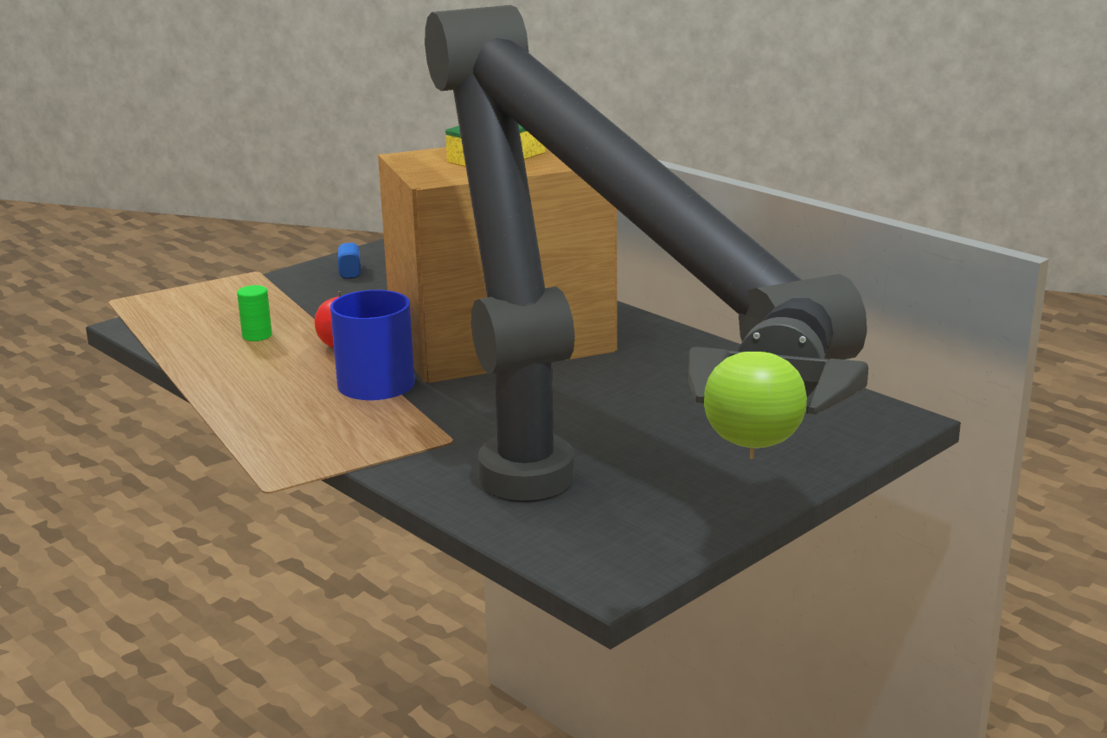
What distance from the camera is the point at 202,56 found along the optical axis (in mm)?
4976

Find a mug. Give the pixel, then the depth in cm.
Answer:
[373,344], 158.7 cm

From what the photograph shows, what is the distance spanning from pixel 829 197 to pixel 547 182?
3032mm

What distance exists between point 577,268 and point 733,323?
323mm

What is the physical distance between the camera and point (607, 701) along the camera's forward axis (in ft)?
7.80

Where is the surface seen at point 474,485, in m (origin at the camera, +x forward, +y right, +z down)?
(1.433, -0.080, 0.118)

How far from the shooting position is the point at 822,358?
105.2cm

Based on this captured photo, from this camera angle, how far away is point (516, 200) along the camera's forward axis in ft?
4.40

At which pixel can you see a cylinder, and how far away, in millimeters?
(254, 313), 1763 millimeters

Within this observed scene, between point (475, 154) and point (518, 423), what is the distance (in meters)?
0.26

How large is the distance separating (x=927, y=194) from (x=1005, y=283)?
2.93 meters

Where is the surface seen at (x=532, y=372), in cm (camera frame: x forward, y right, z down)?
(136.1, -2.0, 0.3)

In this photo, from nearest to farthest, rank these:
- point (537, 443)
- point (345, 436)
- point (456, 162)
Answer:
point (537, 443)
point (345, 436)
point (456, 162)

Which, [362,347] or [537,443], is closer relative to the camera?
[537,443]

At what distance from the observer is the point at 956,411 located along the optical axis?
1.68m

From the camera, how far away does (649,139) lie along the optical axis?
4.60 metres

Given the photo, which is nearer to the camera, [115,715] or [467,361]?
[467,361]

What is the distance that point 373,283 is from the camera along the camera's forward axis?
6.450 ft

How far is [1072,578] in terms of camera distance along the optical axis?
291.8cm
